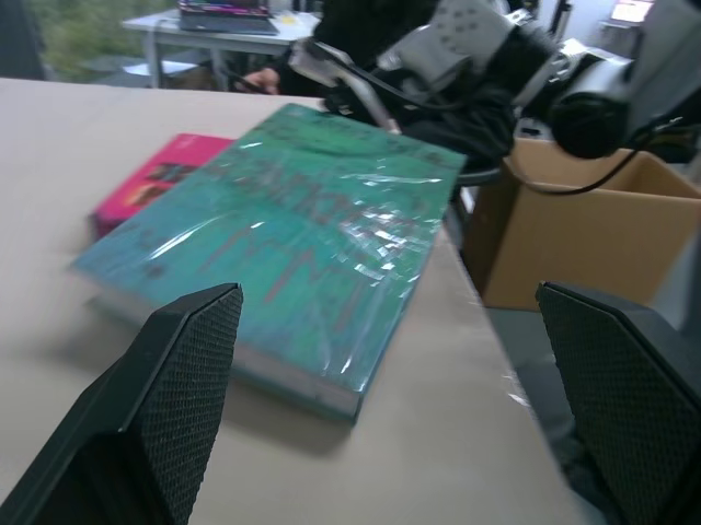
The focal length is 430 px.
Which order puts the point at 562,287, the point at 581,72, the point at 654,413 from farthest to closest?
the point at 581,72 > the point at 562,287 > the point at 654,413

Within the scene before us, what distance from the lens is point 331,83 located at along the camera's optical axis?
0.400m

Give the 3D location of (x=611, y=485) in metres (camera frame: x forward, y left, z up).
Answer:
(0.070, -0.043, -0.036)

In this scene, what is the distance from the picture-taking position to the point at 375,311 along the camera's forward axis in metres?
0.223

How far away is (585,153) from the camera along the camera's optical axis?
1.087 ft

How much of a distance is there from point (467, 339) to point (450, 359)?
21 millimetres

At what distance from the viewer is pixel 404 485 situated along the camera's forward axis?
0.188 m

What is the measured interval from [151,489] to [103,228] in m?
0.279

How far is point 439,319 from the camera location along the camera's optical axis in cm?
27.4

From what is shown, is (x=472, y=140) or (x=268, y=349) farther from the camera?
(x=472, y=140)

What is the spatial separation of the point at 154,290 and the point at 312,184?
13.4 cm

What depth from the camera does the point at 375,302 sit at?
228 millimetres

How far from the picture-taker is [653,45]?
27.9 cm

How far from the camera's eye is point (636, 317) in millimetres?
71

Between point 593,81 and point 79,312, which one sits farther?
point 593,81

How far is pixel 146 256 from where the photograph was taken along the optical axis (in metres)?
0.236

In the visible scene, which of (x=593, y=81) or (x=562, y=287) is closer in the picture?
(x=562, y=287)

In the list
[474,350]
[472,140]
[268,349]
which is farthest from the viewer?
[472,140]

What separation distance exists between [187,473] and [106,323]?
0.209 meters

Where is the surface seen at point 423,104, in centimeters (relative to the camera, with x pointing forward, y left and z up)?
(38.7, -6.5, 14.5)

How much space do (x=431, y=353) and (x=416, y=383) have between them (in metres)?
0.025

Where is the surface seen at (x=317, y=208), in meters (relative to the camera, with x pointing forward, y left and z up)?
(0.286, 0.023, 0.037)

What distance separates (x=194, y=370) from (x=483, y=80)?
1.192 ft
